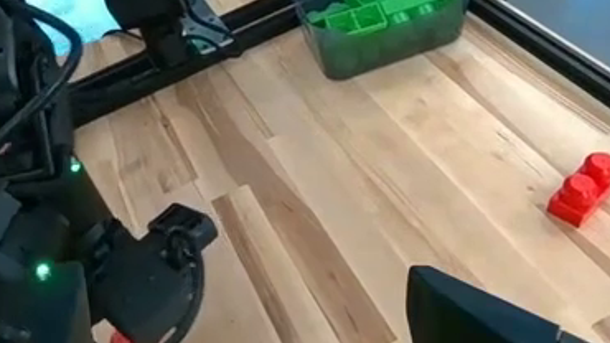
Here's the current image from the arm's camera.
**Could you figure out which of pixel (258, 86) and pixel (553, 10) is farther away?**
Pixel (553, 10).

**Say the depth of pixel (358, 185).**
22 inches.

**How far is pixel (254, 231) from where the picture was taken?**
21 inches.

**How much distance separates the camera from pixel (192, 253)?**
16 inches.

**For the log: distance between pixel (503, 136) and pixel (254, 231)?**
11 inches.

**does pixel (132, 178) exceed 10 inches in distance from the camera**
Yes.

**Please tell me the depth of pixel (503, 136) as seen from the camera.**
23 inches.

